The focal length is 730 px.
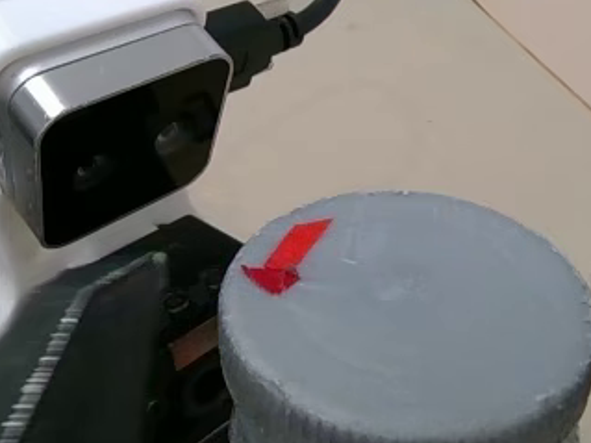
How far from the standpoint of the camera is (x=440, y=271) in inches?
3.80

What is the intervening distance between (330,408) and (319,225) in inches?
1.29

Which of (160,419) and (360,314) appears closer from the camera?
(360,314)

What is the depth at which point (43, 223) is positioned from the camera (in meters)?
0.14

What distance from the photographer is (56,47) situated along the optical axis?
4.94 inches

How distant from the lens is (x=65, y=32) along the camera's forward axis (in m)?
0.12

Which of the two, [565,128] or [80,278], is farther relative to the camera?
[565,128]

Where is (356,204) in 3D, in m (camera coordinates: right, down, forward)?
(0.009, -0.003, 0.109)

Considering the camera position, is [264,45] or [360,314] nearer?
[360,314]

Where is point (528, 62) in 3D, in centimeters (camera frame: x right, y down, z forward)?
(17.7, -12.0, 54.2)

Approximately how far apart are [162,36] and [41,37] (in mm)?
21

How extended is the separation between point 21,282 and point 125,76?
56 mm

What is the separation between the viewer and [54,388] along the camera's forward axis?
6.7 centimetres

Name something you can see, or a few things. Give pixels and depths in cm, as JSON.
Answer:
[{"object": "lid", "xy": [408, 325], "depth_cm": 8.9}]

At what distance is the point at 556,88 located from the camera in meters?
0.51

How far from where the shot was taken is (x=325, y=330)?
0.09 meters

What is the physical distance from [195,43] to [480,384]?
0.08 meters

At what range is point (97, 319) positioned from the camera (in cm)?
7.9
